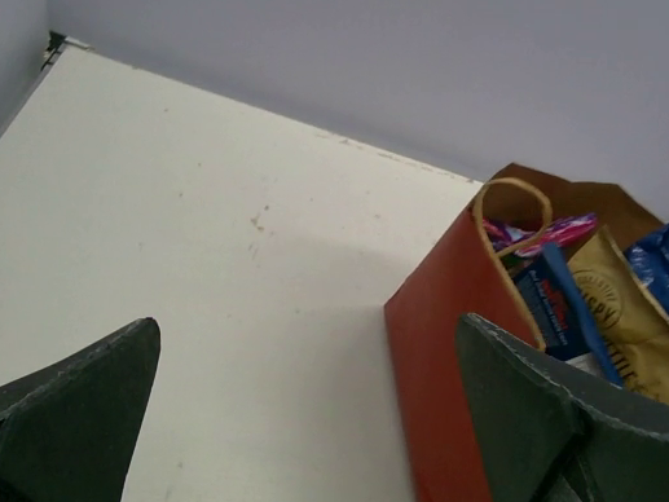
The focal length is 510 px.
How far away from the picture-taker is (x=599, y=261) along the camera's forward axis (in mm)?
358

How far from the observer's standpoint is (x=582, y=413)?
0.079m

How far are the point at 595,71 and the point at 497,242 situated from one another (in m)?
0.506

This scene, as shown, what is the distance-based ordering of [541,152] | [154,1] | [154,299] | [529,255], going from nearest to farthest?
1. [529,255]
2. [154,299]
3. [154,1]
4. [541,152]

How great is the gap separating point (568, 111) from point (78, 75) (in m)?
0.735

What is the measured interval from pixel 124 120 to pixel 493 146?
22.96 inches

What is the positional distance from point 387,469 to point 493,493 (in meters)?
0.399

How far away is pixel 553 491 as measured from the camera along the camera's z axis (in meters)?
0.089

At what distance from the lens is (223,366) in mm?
490

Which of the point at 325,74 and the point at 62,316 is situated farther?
the point at 325,74

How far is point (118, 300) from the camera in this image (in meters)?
0.491

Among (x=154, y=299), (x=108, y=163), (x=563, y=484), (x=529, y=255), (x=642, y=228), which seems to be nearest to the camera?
(x=563, y=484)

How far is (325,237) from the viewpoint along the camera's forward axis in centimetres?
65.2

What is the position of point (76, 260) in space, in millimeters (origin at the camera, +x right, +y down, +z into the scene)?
(-257, 10, 501)

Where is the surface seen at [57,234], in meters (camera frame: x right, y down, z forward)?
(-0.282, -0.017, 0.511)

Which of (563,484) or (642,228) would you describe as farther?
(642,228)

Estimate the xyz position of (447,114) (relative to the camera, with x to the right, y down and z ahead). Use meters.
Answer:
(0.182, -0.221, 0.808)

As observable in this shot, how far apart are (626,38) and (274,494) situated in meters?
0.756

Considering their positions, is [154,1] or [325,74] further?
[325,74]

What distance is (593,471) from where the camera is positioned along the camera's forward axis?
0.247 feet

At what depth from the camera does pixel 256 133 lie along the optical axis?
729 millimetres

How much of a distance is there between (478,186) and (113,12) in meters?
0.622

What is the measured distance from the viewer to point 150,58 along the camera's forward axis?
0.737 metres
